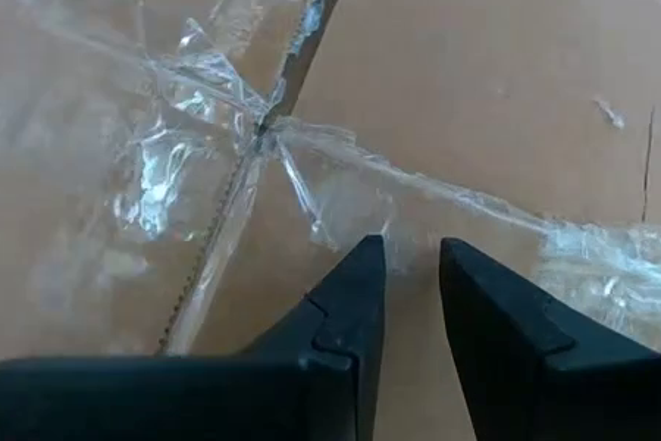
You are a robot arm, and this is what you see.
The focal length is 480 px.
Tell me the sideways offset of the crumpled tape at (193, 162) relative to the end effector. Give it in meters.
Left 0.055 metres
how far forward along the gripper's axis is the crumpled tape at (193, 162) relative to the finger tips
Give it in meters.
About 0.015 metres
